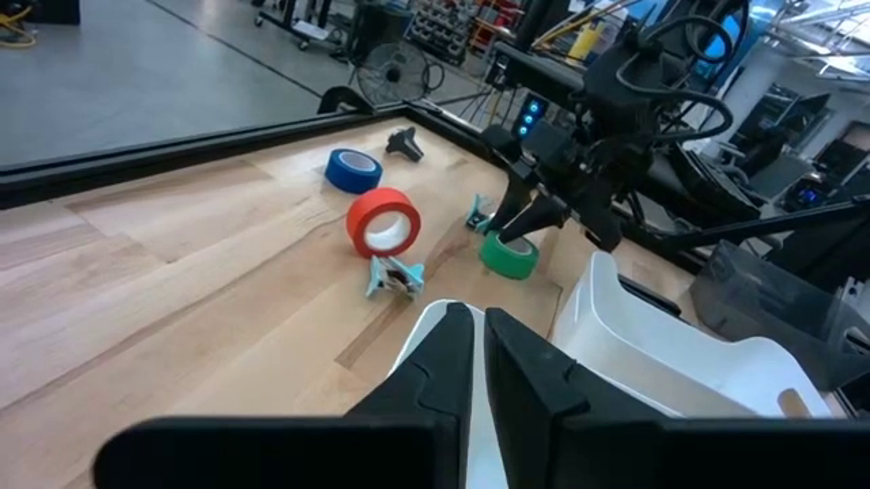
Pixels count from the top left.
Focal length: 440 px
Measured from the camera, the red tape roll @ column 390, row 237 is 40.9 centimetres away.
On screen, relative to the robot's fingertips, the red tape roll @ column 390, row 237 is higher.
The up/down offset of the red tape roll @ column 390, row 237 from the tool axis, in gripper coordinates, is 7.4 centimetres down.
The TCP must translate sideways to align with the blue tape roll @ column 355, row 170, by 10.1 centimetres to the left.
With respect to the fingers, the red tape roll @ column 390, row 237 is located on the left.
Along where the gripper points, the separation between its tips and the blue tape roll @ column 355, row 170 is 37.5 centimetres.
